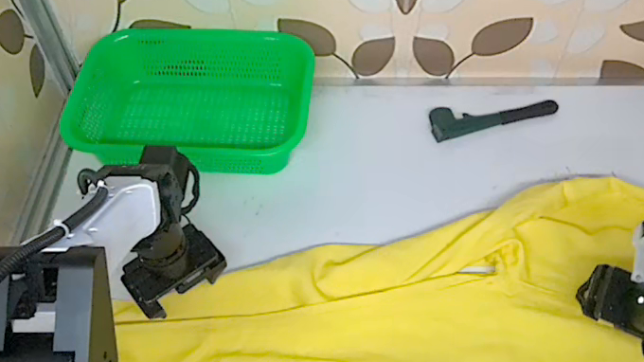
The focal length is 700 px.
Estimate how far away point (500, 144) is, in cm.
116.2
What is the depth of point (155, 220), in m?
0.69
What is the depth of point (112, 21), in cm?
117.3
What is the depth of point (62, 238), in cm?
54.7
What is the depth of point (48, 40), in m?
1.17
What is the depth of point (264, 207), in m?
1.07
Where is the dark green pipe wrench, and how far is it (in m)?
(444, 124), 1.156 m
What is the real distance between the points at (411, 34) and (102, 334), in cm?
80.3
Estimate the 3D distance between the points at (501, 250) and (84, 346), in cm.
62.1
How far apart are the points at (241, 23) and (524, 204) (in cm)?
54.9
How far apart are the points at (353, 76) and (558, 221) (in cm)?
45.5
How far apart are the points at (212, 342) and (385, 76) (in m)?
0.57
